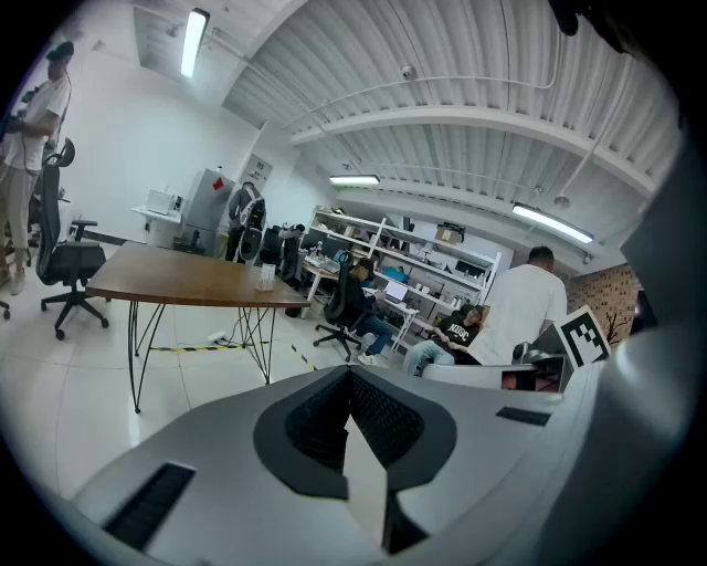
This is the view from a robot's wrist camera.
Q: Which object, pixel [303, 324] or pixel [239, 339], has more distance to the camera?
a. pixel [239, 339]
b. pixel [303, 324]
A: b
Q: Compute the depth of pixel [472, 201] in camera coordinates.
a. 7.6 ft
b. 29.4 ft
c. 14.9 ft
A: a
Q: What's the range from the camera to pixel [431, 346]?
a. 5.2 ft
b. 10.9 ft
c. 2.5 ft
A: a
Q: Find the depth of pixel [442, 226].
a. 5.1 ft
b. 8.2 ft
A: b
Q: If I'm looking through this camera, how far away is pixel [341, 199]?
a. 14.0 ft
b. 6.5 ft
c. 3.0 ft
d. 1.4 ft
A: a
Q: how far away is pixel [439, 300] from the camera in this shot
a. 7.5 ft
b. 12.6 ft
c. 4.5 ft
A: a
